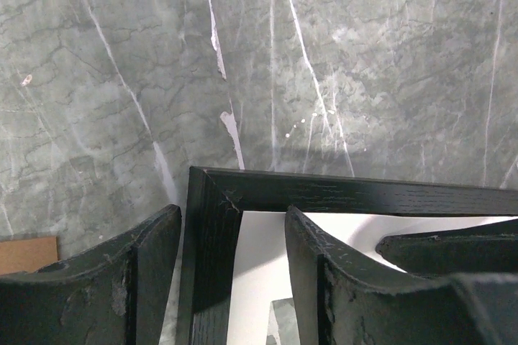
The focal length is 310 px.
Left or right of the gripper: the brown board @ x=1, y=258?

The answer is left.

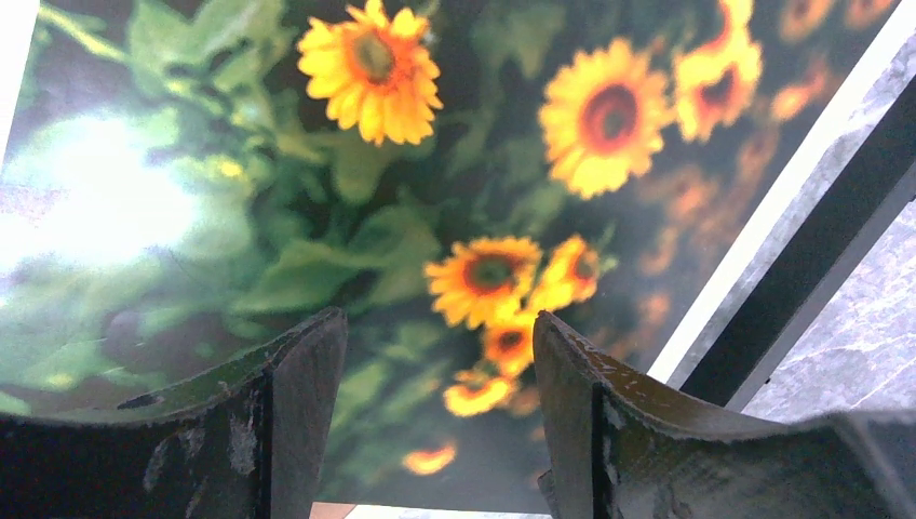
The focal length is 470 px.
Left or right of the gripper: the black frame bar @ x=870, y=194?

The answer is right.

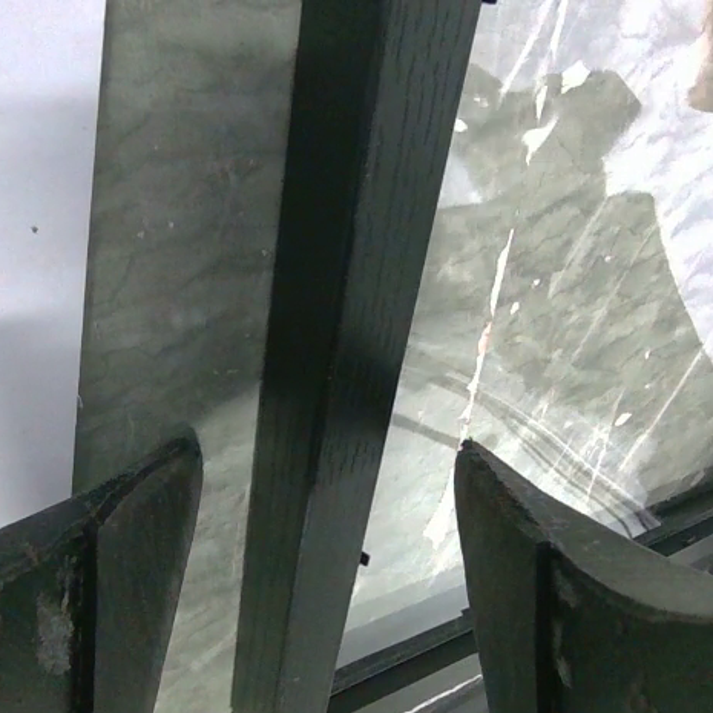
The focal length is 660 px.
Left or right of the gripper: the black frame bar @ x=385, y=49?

The answer is right.

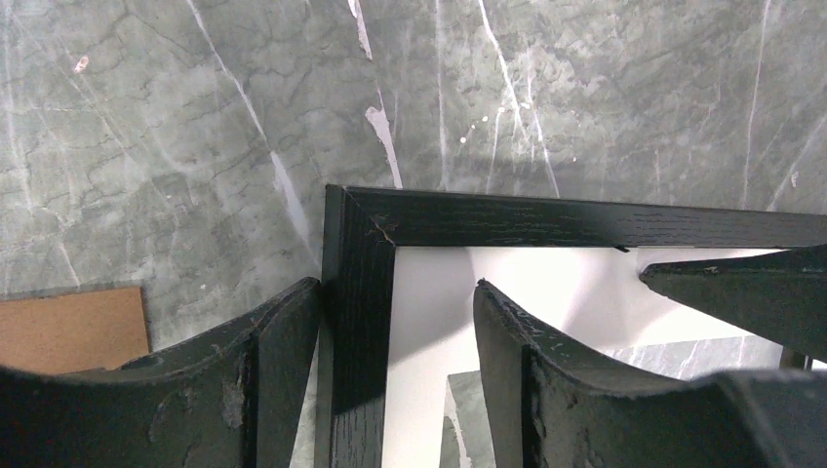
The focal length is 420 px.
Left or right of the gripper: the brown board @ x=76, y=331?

The answer is left.

